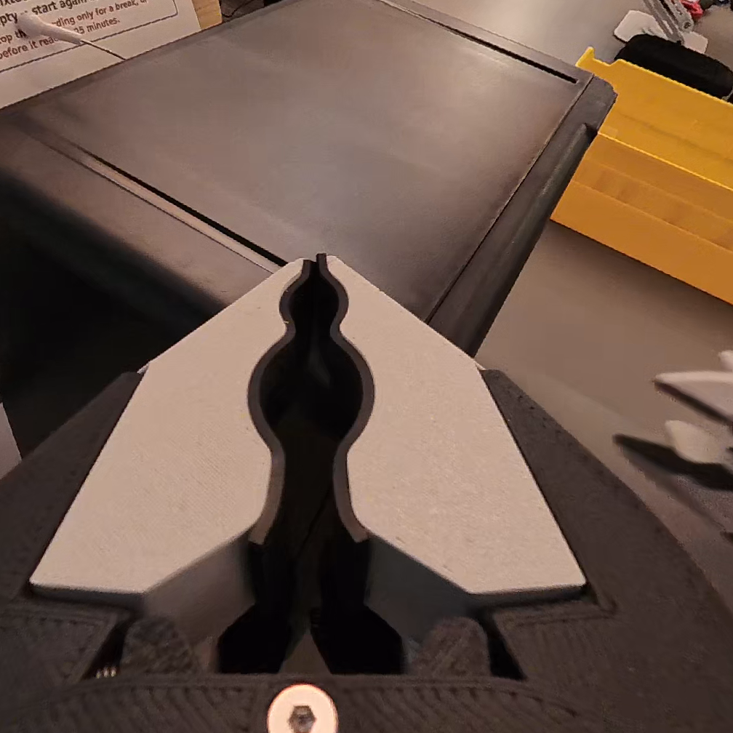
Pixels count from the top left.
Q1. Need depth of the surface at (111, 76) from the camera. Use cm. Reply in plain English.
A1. The camera is separated from the surface at (111, 76) by 19.0 centimetres.

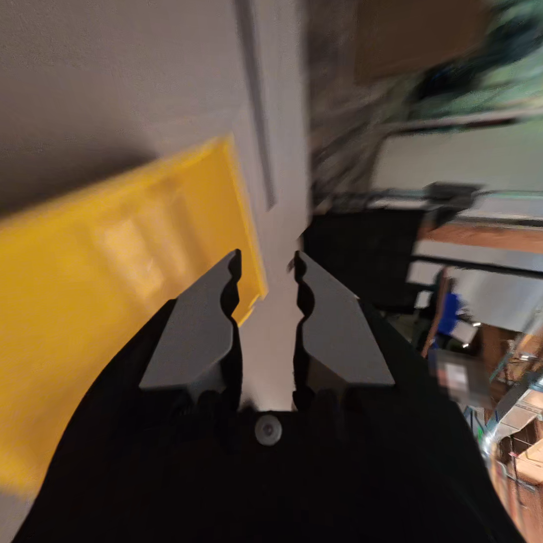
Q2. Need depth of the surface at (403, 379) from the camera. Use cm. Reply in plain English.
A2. The camera is separated from the surface at (403, 379) by 6.4 centimetres.

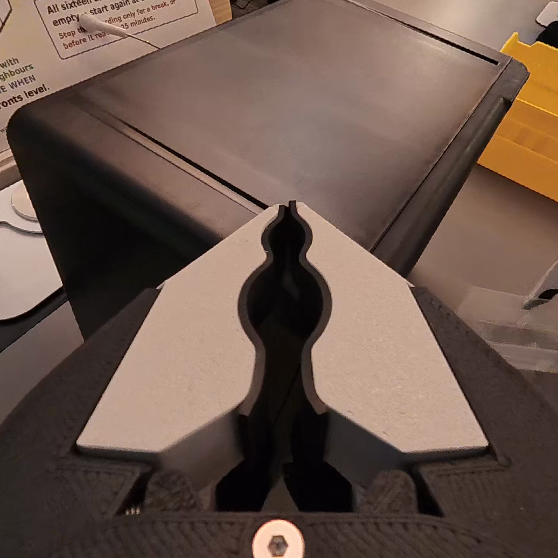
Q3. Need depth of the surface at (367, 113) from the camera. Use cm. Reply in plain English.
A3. The camera is separated from the surface at (367, 113) by 20.2 centimetres.

